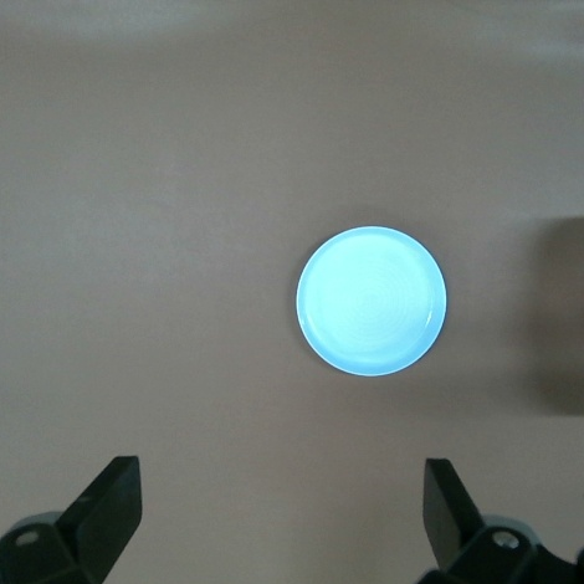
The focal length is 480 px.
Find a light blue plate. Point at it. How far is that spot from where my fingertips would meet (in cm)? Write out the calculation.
Where the fingertips would meet: at (281, 485), depth ≈ 16.4 cm
Light blue plate: at (370, 288), depth ≈ 61.1 cm
Forward = object depth - fingertip depth = 61.1 - 16.4 = 44.7 cm
Right of the fingertips ≈ 8.5 cm
Down from the fingertips ≈ -8.1 cm
Distance = sqrt(forward^2 + right^2 + down^2) = sqrt(44.7^2 + 8.5^2 + (-8.1)^2) = 46.2 cm
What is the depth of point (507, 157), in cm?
60.6
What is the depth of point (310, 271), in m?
0.601
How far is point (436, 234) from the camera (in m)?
0.611
